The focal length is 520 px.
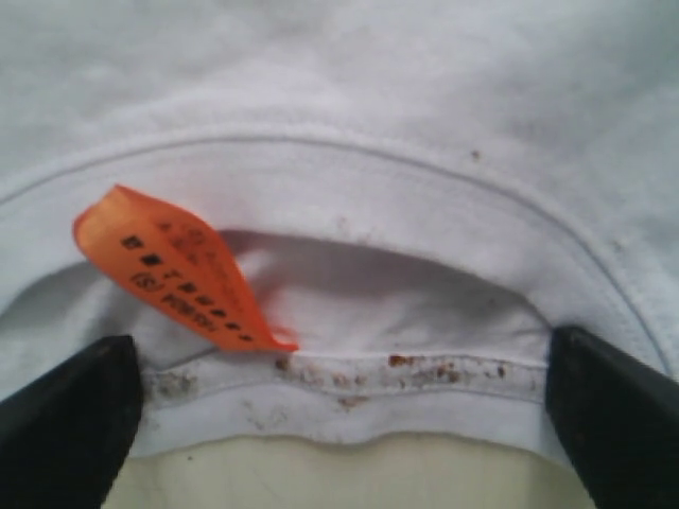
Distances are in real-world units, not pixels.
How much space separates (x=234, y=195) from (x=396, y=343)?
0.151 feet

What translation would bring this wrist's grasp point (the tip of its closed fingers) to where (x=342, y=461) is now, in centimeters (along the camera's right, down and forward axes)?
(-0.1, 2.6, 1.3)

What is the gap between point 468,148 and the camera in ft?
0.329

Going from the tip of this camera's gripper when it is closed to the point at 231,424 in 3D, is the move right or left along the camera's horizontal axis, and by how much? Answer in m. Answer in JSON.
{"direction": "left", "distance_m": 0.027}

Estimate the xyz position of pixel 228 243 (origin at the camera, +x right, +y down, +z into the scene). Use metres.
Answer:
(-0.021, 0.002, 0.103)

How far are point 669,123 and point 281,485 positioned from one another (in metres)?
0.123

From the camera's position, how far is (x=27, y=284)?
0.110 metres

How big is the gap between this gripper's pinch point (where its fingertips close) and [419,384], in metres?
0.017

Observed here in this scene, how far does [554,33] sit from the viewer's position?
9.4 cm

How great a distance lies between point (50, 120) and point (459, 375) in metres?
0.099

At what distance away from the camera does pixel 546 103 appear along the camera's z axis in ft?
0.323

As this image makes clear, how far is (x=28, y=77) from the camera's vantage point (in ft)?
0.331

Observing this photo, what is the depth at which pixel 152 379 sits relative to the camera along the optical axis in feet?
0.403

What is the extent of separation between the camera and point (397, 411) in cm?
11.9

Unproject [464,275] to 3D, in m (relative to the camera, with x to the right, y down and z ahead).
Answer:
(0.025, 0.009, 0.104)

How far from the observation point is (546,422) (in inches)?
4.71

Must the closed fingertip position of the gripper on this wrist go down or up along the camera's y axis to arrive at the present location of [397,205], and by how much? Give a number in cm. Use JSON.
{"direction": "up", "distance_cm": 3.7}

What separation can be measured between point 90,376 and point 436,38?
0.294 ft

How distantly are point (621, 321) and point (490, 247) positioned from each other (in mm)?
32

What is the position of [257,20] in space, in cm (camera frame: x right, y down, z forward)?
(-1.5, -3.9, 9.7)

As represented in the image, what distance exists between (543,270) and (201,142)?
0.072m

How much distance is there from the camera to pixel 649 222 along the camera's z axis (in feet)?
0.345
